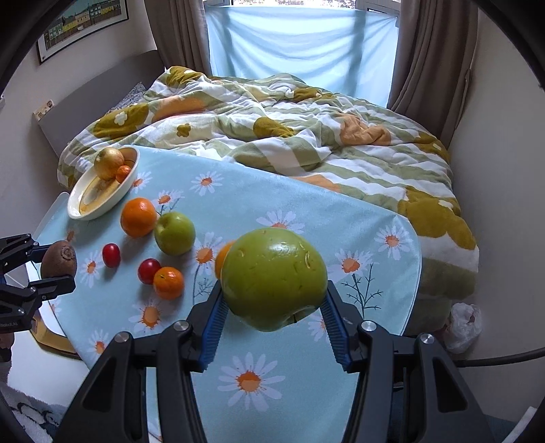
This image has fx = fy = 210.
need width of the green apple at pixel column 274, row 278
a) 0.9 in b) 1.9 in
b) 1.9 in
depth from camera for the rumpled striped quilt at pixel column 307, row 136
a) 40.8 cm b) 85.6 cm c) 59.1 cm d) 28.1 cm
c) 59.1 cm
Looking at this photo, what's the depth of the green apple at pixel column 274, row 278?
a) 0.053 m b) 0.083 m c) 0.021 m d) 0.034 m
b) 0.083 m
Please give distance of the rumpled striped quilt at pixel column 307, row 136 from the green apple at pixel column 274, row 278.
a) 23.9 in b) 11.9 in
a) 23.9 in
